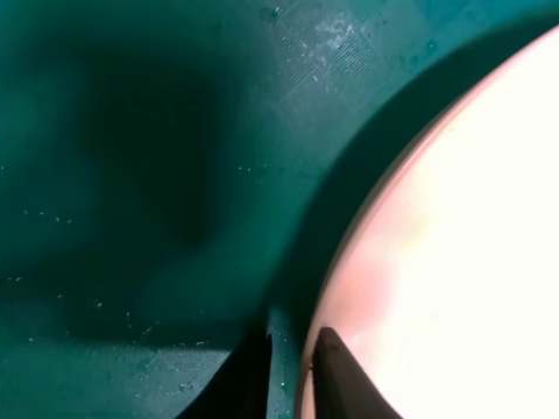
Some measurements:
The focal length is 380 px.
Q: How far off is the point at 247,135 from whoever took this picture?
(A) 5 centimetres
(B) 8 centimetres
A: B
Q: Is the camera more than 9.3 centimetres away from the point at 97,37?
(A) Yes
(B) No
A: B
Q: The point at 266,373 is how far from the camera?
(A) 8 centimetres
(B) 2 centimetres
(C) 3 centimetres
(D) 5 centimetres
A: A
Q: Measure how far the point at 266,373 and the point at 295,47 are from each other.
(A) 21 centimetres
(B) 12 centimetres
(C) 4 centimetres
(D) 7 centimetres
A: D
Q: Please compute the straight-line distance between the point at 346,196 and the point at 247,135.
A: 3 centimetres
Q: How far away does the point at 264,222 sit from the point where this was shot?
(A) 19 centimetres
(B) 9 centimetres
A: B
